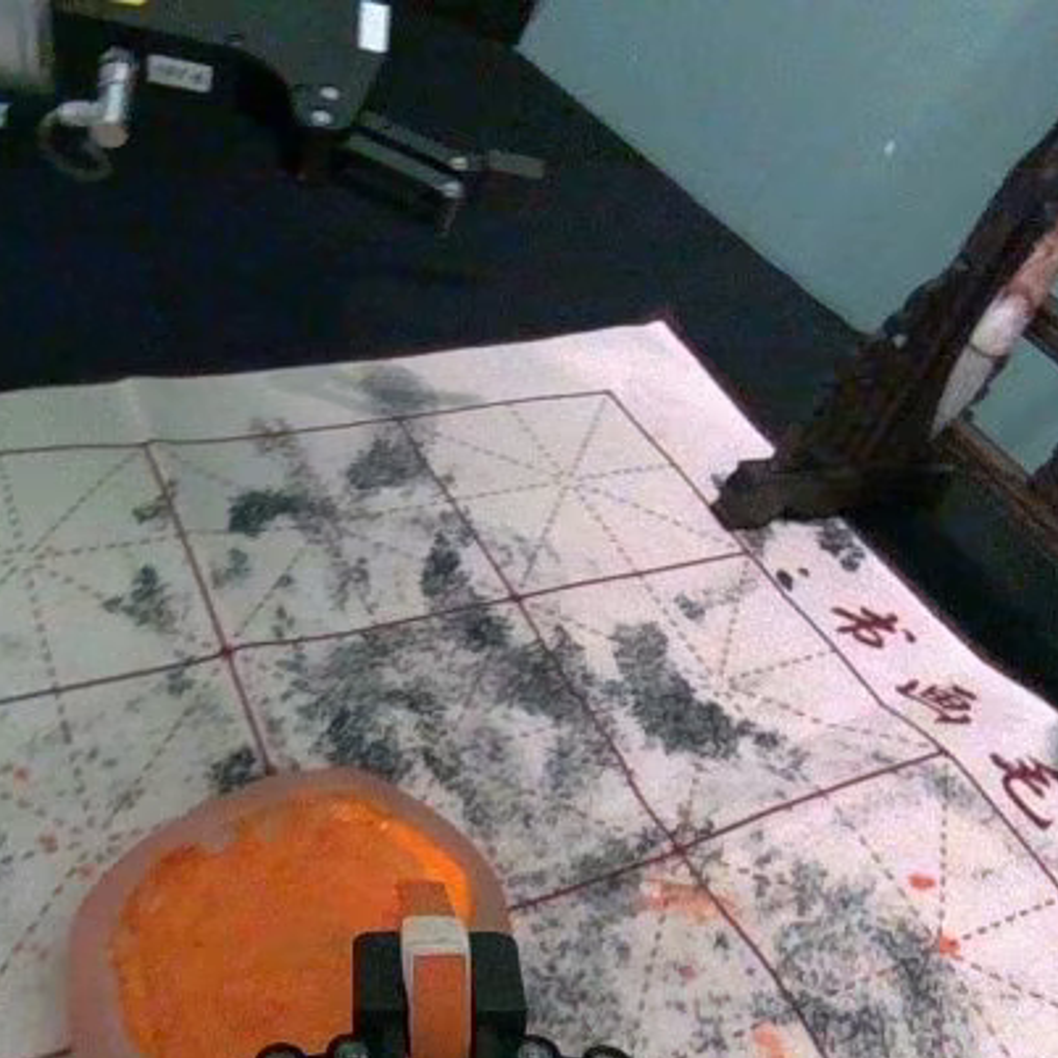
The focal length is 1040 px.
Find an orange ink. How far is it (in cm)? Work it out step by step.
Location: (248, 951)
Opposite edges: (136, 1049), (393, 819)
Apparent size = sqrt((393 - 136)^2 + (1049 - 819)^2) = 345 px
True size ≈ 8.1 cm
Distance = focal length * true size / apparent size = 1040 * 8.1 / 345 = 24.4 cm
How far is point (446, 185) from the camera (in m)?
0.30
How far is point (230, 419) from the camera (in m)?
0.38
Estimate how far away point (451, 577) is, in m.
0.35
